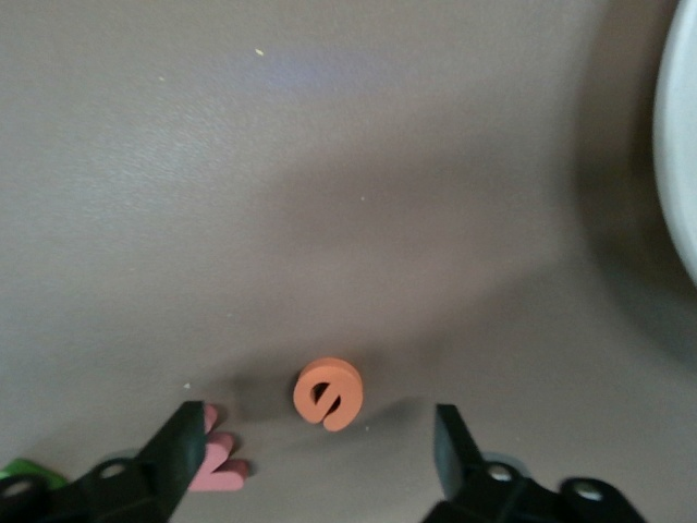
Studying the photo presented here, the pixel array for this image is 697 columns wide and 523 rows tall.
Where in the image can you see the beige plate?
[684, 141]

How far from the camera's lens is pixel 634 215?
0.146 metres

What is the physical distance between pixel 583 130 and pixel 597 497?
0.361ft

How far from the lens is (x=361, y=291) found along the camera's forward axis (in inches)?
6.09

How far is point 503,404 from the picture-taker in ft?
0.539

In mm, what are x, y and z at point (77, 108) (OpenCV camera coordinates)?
(-93, -52, 141)

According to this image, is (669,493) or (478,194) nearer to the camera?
(478,194)

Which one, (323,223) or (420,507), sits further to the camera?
(420,507)

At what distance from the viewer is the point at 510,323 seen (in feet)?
0.514

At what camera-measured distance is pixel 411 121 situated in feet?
0.463

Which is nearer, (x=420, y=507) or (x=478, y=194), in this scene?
(x=478, y=194)

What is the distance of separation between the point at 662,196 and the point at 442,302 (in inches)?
2.93

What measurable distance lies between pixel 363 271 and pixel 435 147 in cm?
5.0

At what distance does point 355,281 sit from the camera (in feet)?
0.505

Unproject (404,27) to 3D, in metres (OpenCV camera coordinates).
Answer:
(0.017, -0.076, 0.135)

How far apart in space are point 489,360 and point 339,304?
6.1 cm

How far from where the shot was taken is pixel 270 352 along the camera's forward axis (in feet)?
0.526

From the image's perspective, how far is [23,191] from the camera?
0.148m
